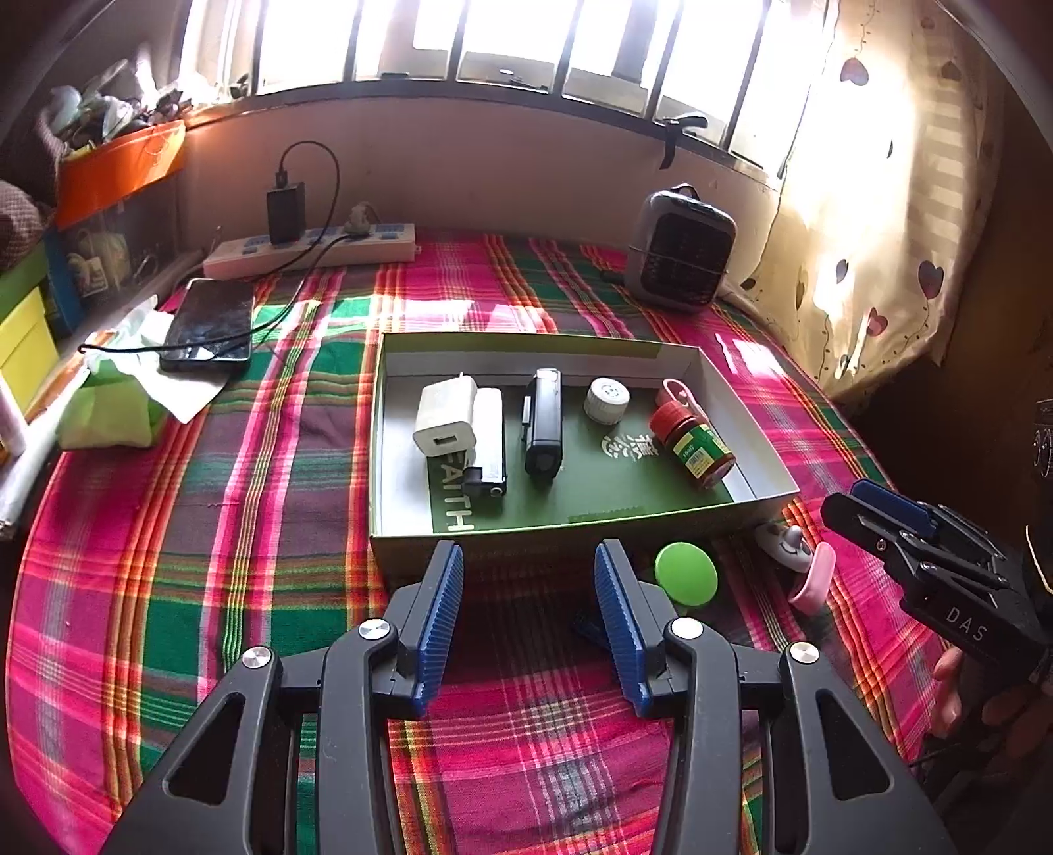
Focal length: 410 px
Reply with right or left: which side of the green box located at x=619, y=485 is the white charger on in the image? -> Left
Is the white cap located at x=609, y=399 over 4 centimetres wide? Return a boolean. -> False
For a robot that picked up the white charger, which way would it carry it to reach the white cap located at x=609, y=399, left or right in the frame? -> Right
